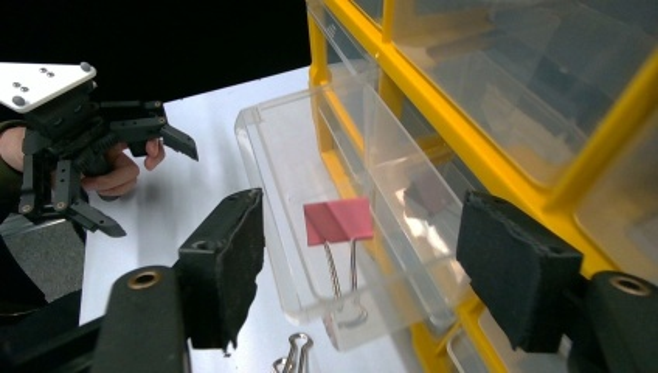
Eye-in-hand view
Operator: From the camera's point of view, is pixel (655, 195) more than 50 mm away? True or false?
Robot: true
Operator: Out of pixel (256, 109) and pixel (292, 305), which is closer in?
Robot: pixel (292, 305)
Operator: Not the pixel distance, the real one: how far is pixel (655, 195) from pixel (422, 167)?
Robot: ~87 mm
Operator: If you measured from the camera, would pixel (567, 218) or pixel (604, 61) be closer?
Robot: pixel (604, 61)
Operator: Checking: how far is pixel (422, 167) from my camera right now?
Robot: ~161 mm
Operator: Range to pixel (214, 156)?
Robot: ~449 mm
